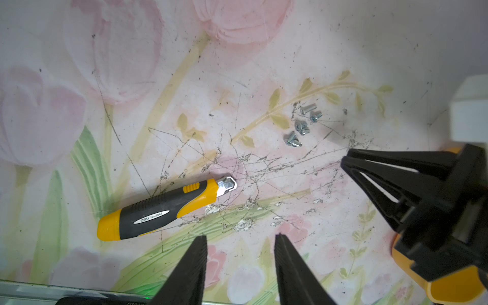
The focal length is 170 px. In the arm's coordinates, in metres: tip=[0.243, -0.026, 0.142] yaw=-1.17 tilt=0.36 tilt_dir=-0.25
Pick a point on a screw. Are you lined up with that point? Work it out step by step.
Screw: pixel (304, 109)
Where the gripper would land: (218, 172)
Error right in the picture ≈ 0.114 m
Error up in the picture ≈ 0.074 m
Picture right, in the arm's axes = (cos(yaw), sin(yaw)) = (cos(-1.17), sin(-1.17)) = (0.390, -0.921)
Picture up, in the arm's axes = (-sin(yaw), cos(yaw)) = (0.921, 0.390)
Move = error right × picture right + error up × picture up = 0.114 × (0.390, -0.921) + 0.074 × (0.921, 0.390) = (0.113, -0.076) m
Goal = tip + move = (0.243, -0.026) + (0.113, -0.076) = (0.356, -0.102) m
Distance to move = √(0.113² + (-0.076)²) = 0.136 m
Lined up (within 0.02 m)? 0.136 ≥ 0.02, so no
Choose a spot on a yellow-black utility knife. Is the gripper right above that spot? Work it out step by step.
Yellow-black utility knife: pixel (133, 221)
Where the gripper would land: (218, 172)
Error right in the picture ≈ -0.096 m
Error up in the picture ≈ -0.039 m
Picture right, in the arm's axes = (cos(yaw), sin(yaw)) = (cos(-1.17), sin(-1.17)) = (0.390, -0.921)
Picture up, in the arm's axes = (-sin(yaw), cos(yaw)) = (0.921, 0.390)
Move = error right × picture right + error up × picture up = -0.096 × (0.390, -0.921) + (-0.039) × (0.921, 0.390) = (-0.073, 0.073) m
Goal = tip + move = (0.243, -0.026) + (-0.073, 0.073) = (0.170, 0.047) m
Distance to move = √((-0.073)² + 0.073²) = 0.103 m
Lined up (within 0.02 m)? 0.103 ≥ 0.02, so no
